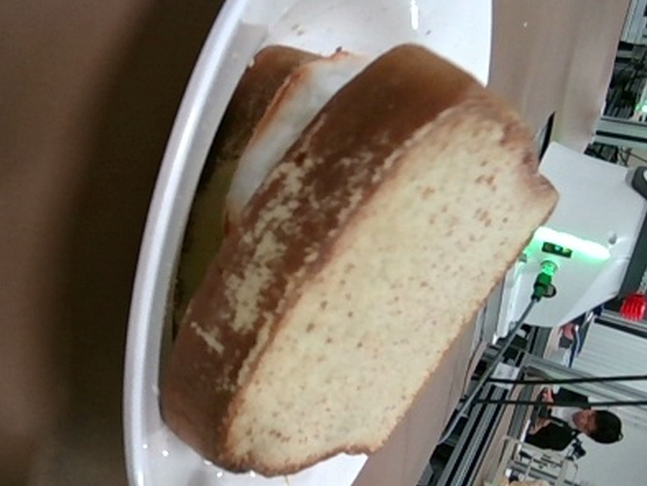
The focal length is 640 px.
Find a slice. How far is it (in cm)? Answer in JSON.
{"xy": [374, 243], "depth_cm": 12.8}
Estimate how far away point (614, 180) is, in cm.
59.8
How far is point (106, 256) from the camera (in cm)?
14.7
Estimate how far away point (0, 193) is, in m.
0.118
